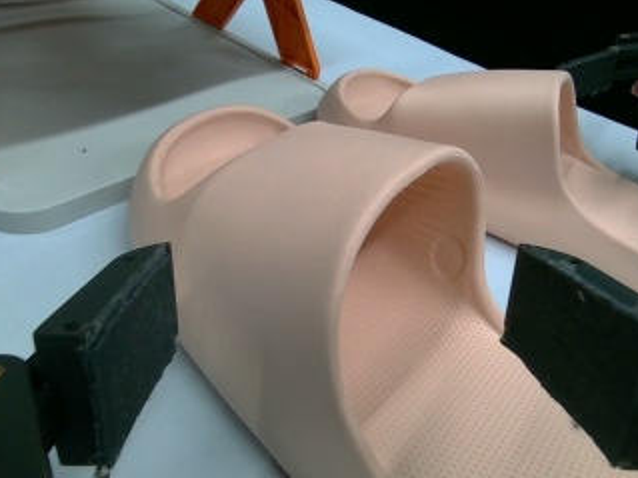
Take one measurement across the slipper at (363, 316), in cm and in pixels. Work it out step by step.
Physical size ~ 10.2 cm
Opposite edges: (216, 389), (482, 259)
Apparent size = sqrt((482 - 216)**2 + (389 - 259)**2) = 296 px
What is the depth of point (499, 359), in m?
0.147
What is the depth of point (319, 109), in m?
0.275
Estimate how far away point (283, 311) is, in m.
0.113
